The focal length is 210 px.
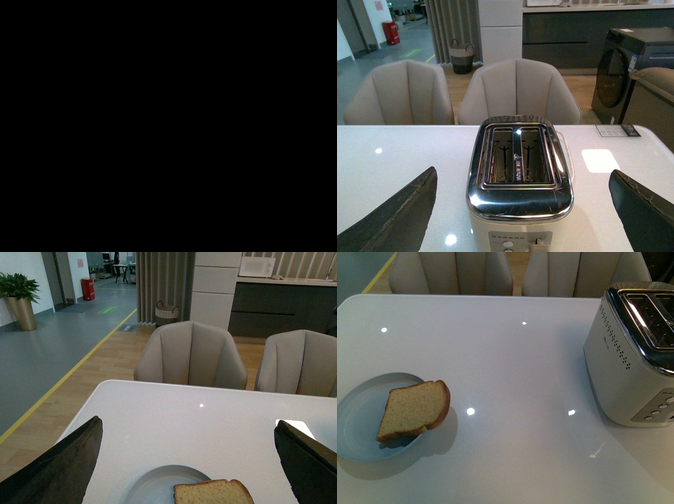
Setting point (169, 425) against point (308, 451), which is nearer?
point (308, 451)

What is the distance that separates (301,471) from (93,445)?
0.277 ft

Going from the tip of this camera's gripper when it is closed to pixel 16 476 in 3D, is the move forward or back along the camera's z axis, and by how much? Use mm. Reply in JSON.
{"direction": "back", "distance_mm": 39}

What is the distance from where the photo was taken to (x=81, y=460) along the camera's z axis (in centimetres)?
8.0

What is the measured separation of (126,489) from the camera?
44.9 centimetres

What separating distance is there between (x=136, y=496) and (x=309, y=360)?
2.779ft

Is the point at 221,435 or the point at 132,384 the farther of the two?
the point at 132,384

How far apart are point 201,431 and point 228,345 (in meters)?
0.439

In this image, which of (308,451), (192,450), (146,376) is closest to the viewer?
(308,451)

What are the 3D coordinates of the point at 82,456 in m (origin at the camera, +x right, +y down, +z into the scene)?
(-0.033, 0.029, 0.081)

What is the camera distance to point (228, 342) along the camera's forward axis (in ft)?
2.922

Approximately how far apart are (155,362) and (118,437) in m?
0.435

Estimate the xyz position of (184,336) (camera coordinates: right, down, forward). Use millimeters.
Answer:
(72, -191, 919)

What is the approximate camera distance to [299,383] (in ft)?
2.954

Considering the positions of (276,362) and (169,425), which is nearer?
(169,425)

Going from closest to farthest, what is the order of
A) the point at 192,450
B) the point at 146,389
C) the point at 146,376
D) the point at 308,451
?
1. the point at 308,451
2. the point at 192,450
3. the point at 146,389
4. the point at 146,376

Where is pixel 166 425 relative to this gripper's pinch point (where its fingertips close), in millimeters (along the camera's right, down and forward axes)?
(-14, 112, 527)

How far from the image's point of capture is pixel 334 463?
7.0 centimetres

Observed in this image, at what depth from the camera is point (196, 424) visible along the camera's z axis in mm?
635

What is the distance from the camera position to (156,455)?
52.9cm

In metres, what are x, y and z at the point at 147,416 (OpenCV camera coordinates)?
(-0.063, 0.115, 0.658)

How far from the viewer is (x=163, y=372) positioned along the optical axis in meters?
0.981

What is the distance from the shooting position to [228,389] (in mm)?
807

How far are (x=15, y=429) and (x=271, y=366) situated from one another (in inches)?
76.05

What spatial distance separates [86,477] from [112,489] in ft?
1.380

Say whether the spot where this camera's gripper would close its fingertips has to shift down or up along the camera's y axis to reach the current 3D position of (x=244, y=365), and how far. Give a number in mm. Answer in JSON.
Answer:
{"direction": "up", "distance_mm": 83}

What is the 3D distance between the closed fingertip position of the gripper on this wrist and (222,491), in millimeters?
362
